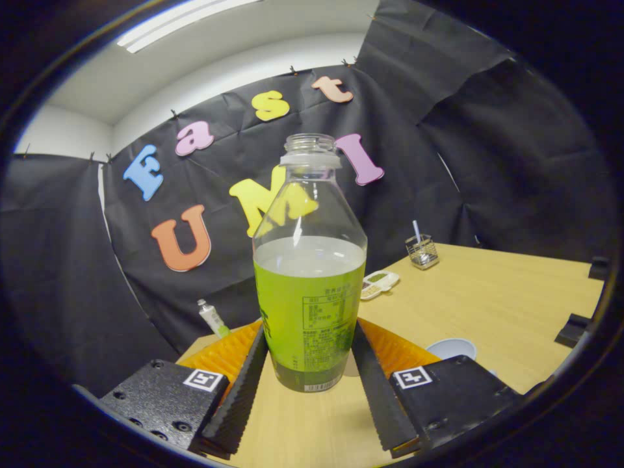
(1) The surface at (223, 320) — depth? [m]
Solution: 0.78m
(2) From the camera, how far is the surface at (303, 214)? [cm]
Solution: 10cm
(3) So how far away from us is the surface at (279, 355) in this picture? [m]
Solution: 0.11m
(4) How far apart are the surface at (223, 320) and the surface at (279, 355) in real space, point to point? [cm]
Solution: 84cm
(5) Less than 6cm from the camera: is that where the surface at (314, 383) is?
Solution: No
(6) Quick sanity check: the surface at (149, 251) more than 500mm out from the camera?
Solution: Yes
